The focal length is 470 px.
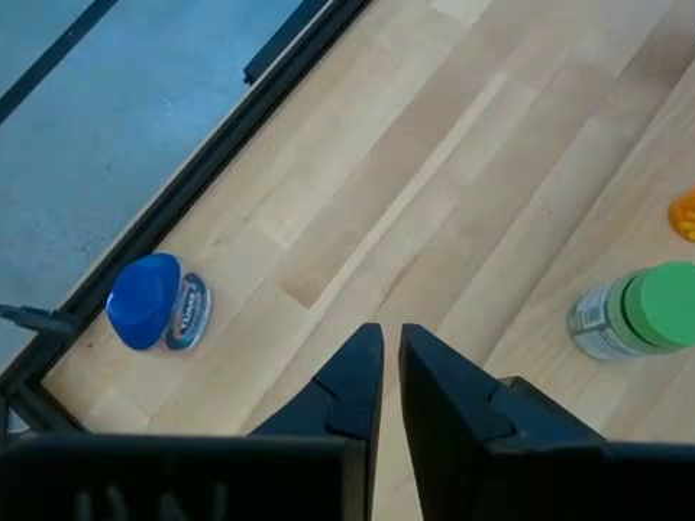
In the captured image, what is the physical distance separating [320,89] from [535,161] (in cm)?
20.9

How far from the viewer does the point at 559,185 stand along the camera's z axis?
0.406 metres

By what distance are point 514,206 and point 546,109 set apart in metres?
0.101

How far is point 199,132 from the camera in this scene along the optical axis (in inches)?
54.62

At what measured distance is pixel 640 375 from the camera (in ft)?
1.047

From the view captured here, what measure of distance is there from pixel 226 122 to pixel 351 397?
40.1 cm

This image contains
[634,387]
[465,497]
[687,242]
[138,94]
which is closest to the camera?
[465,497]

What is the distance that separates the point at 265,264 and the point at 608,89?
35.0 centimetres

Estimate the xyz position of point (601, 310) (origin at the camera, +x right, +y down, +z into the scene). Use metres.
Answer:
(0.154, 0.030, 0.282)

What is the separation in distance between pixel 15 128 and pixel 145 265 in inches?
59.51

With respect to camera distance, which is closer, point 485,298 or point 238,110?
point 485,298

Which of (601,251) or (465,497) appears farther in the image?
(601,251)

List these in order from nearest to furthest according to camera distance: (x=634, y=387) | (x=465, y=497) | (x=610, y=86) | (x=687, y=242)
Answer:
(x=465, y=497) < (x=634, y=387) < (x=687, y=242) < (x=610, y=86)

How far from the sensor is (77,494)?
3.5cm

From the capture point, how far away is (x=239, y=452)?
0.113 ft

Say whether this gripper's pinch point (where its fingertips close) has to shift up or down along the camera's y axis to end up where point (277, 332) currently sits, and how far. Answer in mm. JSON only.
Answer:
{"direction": "down", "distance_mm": 40}

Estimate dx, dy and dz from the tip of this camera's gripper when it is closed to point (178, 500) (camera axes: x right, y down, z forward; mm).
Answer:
(-23, -2, -74)

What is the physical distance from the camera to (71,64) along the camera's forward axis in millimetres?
1505

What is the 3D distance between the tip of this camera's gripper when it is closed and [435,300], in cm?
28.7

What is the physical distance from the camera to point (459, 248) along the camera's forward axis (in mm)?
399

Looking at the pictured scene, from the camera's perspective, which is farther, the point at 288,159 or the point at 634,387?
the point at 288,159

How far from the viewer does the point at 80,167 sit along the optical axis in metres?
1.399

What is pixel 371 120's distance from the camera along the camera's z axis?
43.7 centimetres

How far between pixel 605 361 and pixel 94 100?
5.239ft

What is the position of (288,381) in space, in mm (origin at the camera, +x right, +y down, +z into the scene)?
(-48, 98, 381)

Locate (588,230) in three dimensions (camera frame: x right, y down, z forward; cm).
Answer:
(18.2, -2.2, 35.1)

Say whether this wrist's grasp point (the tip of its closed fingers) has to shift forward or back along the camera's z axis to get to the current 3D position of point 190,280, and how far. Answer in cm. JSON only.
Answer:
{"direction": "forward", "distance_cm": 24.7}
